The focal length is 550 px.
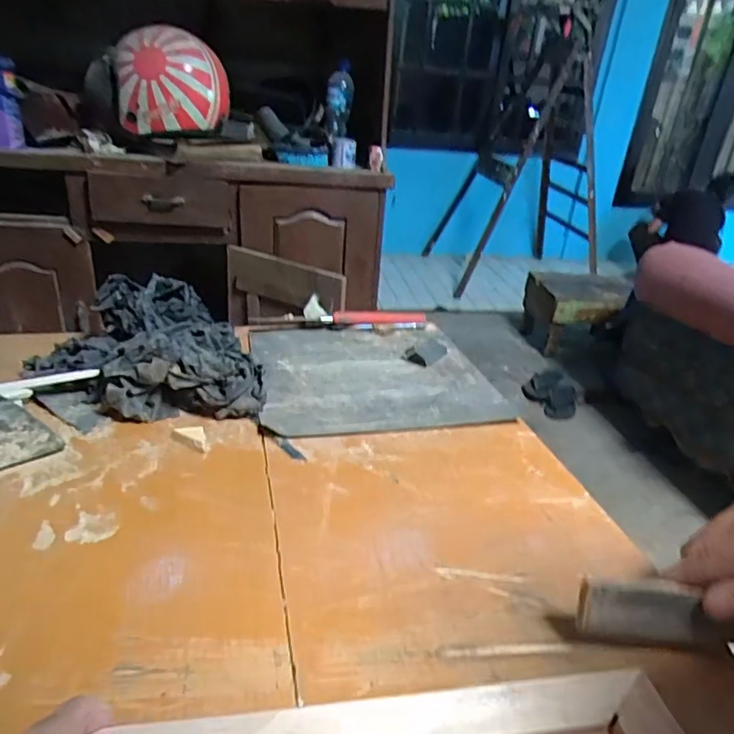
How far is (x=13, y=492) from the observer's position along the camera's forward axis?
383 millimetres

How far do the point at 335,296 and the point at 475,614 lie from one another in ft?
3.034

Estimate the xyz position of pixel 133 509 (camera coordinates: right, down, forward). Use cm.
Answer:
(-16.0, 9.7, 37.7)

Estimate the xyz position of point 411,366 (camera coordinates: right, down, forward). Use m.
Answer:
(0.049, 0.000, 0.608)

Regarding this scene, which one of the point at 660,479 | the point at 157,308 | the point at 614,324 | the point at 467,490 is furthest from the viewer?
the point at 614,324

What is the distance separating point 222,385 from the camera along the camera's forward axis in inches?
18.91

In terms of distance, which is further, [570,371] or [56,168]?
[570,371]

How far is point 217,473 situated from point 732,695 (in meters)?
0.345

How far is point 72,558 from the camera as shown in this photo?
0.338m

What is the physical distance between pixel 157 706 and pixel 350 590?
11.8cm

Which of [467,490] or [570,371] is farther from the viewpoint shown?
[570,371]

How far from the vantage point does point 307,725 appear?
0.247 m

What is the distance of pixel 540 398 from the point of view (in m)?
2.238

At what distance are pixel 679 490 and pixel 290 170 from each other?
1.512 metres

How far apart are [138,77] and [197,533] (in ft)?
3.507

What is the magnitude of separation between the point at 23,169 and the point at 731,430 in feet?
6.213

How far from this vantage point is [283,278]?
3.918ft

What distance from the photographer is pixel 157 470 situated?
41.6 cm

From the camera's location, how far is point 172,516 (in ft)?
1.229

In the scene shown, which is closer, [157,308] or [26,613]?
[26,613]

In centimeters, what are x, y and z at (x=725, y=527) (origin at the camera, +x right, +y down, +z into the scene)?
(20.5, 9.2, 31.6)

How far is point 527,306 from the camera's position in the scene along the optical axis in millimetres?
2485

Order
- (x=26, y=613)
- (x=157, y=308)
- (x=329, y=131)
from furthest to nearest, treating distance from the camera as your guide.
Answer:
(x=329, y=131) > (x=157, y=308) > (x=26, y=613)
